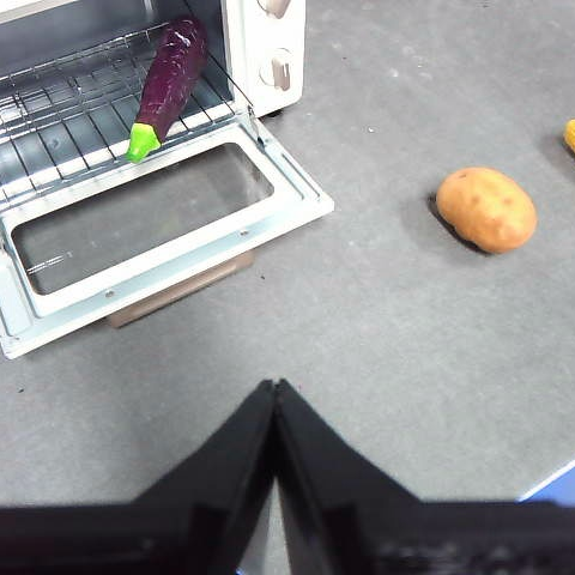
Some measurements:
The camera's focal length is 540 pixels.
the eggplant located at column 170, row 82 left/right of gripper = Left.
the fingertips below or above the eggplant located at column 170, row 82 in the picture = Below.
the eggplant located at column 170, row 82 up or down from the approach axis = Up.
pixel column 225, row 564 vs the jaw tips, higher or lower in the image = Lower.
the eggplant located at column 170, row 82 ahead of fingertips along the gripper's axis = 39.8 centimeters.
